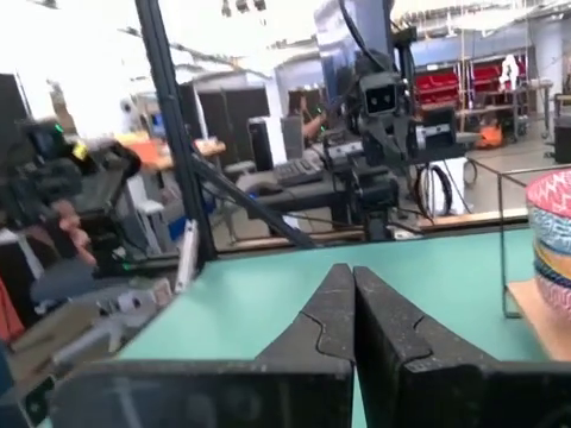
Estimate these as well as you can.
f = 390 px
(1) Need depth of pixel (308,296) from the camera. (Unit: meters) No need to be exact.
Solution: Depth: 0.61 m.
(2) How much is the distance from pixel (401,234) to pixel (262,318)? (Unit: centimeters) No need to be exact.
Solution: Best guess: 36 cm.
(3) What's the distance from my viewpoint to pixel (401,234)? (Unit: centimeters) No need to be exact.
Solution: Close to 77 cm.
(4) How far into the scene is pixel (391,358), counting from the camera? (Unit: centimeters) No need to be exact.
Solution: Pixel (391,358) sits about 6 cm away.
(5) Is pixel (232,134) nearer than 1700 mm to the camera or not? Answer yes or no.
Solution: no
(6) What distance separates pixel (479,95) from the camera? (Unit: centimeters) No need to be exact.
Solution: 472 cm from the camera.
